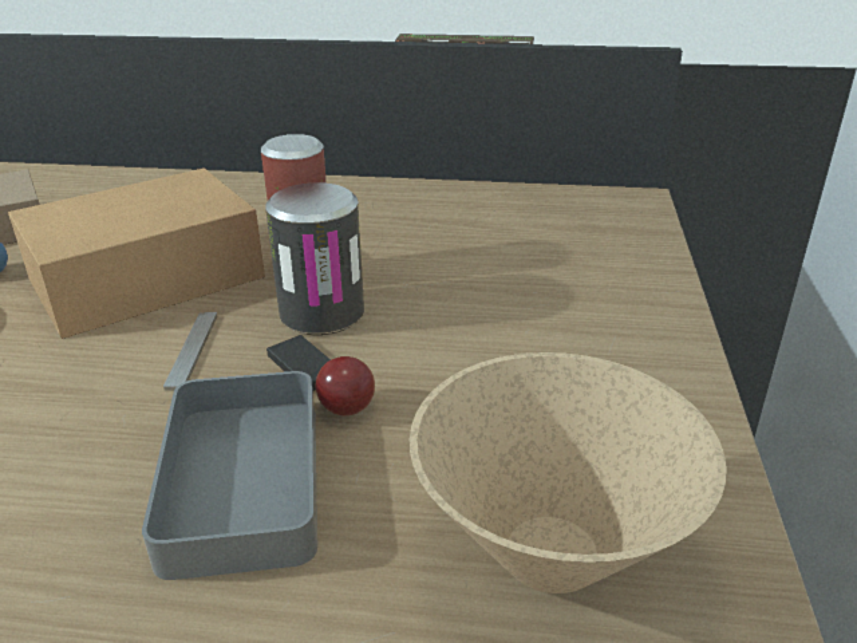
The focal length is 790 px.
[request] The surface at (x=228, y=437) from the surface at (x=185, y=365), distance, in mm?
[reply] 100
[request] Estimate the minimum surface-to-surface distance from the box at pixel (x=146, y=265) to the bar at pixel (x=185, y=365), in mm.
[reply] 33
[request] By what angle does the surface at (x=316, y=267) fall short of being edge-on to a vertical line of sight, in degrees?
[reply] 0
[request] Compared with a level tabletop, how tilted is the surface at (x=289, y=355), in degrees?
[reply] 1
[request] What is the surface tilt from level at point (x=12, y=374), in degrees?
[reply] 0
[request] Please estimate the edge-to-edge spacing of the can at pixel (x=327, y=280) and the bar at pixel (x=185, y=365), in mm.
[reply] 55
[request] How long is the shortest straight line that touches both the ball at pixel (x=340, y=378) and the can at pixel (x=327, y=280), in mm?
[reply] 79
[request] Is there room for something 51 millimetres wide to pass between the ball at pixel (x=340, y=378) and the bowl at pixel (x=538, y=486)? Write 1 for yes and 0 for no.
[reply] 1
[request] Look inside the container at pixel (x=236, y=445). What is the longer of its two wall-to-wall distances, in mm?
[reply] 148
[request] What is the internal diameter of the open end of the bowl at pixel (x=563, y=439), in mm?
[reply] 155
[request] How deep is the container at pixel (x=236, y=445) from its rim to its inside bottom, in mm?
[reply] 27
